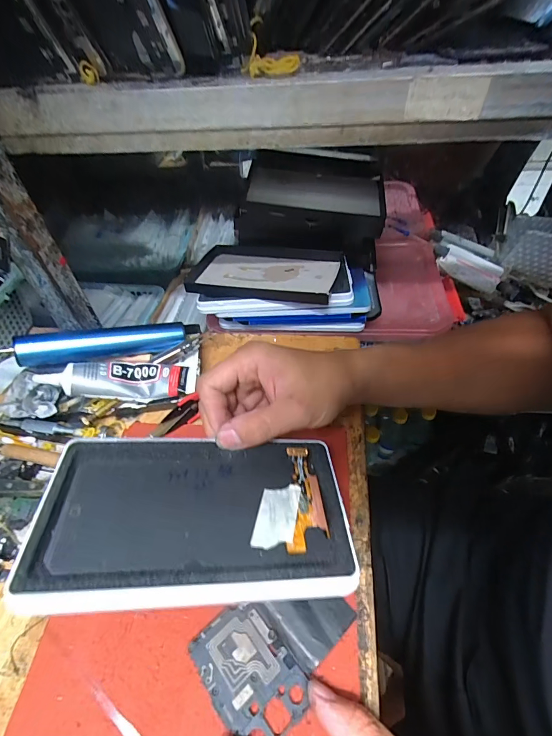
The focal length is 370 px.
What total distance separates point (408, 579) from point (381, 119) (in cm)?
44.4

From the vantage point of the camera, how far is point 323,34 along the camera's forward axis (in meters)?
0.271

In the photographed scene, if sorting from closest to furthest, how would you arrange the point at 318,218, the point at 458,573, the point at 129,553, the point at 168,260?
1. the point at 129,553
2. the point at 458,573
3. the point at 318,218
4. the point at 168,260

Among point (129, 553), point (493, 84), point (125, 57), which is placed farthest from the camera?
point (125, 57)

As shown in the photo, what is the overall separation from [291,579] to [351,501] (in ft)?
0.351

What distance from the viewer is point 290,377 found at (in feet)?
0.876

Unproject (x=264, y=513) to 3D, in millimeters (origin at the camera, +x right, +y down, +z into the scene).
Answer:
(-7, 91, 231)

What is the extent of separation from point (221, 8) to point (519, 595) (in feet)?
1.587

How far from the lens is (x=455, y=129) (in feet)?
0.815

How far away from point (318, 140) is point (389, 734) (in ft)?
1.190

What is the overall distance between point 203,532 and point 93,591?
0.061 meters

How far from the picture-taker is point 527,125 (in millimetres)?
243

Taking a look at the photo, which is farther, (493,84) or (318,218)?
(318,218)

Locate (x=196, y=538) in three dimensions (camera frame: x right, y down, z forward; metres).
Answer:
(-0.046, 0.099, 0.213)

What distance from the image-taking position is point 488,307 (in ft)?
1.861

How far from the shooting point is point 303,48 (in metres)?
0.288

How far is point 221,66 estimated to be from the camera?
0.269 m

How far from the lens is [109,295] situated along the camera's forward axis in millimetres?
595

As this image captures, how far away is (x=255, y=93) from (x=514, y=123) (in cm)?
17.2

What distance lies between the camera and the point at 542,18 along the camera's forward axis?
250 millimetres

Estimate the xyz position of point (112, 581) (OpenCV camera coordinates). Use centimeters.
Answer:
(-8.3, 10.8, 18.6)

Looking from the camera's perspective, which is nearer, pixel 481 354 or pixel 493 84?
pixel 493 84
